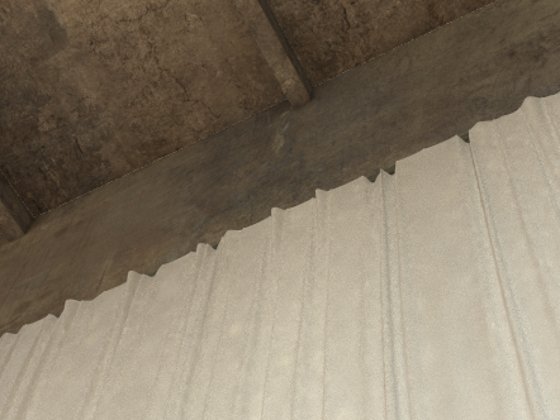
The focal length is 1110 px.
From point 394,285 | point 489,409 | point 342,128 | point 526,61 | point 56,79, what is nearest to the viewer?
point 489,409

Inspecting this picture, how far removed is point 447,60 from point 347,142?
1.24m

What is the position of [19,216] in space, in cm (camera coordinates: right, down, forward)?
(-258, 8, 1129)

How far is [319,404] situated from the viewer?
580cm

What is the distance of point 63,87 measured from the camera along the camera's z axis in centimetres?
1091

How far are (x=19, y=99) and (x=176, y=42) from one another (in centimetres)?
165

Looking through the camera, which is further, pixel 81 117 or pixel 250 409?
pixel 81 117

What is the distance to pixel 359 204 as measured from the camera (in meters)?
7.58

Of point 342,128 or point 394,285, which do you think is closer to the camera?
point 394,285

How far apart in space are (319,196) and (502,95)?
1.66m

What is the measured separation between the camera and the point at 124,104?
10.9 meters

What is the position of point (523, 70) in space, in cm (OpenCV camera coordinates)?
(189, -108, 859)

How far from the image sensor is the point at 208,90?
10.8 metres

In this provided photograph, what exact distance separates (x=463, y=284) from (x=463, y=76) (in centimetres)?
342

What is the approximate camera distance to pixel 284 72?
10.3 m

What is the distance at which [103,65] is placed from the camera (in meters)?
10.8

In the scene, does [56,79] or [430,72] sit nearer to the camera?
[430,72]

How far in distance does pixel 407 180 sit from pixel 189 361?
6.46ft

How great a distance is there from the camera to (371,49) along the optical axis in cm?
1055

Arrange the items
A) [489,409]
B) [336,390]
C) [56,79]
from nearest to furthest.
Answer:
[489,409] < [336,390] < [56,79]

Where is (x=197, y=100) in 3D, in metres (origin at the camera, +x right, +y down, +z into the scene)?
(-0.79, -1.05, 10.88)

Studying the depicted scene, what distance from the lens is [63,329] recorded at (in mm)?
8249

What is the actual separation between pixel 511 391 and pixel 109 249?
535 centimetres
